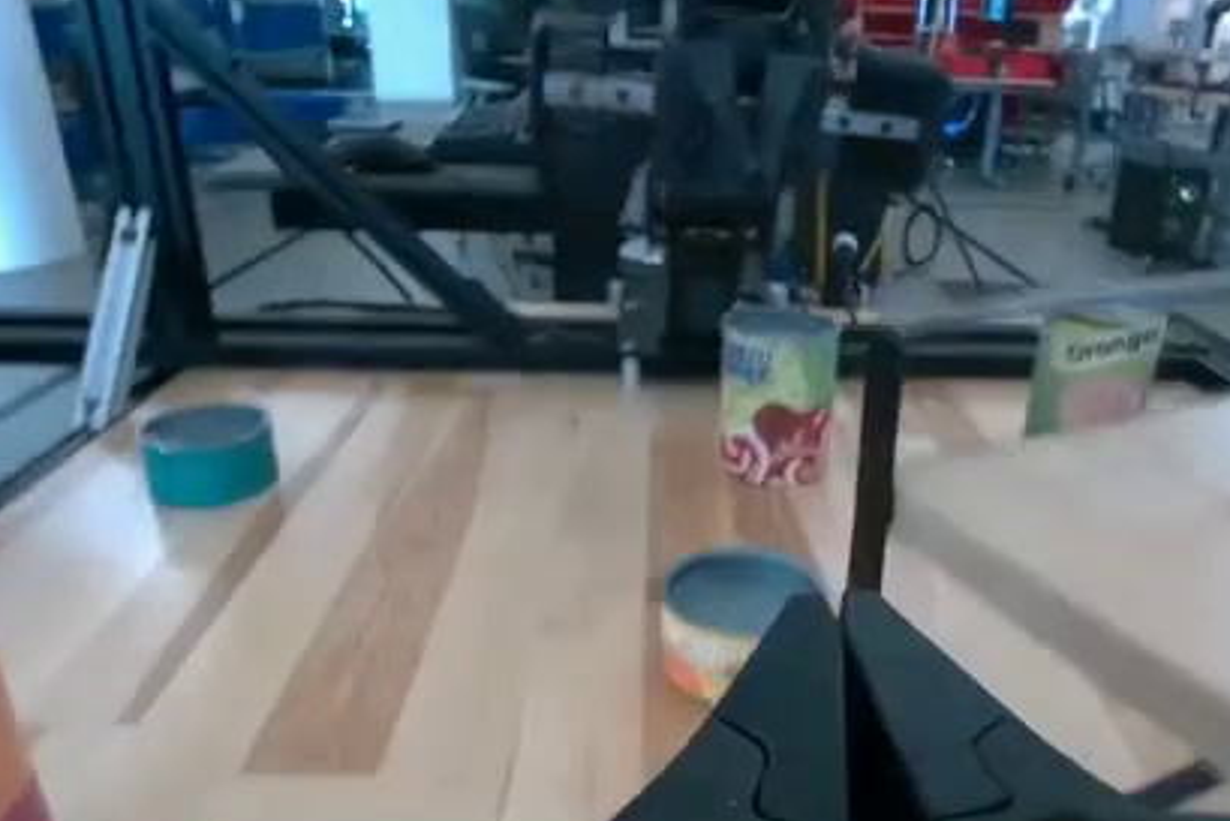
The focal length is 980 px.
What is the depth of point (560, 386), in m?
0.672
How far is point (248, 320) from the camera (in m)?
0.712
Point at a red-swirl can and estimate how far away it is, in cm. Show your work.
Position in the image: (774, 413)
Edge pixels: (778, 308), (778, 482)
Size in the image = 482 - 308 = 174 px
Actual size ≈ 9.4 cm
Depth = focal length × actual size / size in the image = 980 × 9.4 / 174 = 52.9 cm
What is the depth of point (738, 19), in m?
0.430
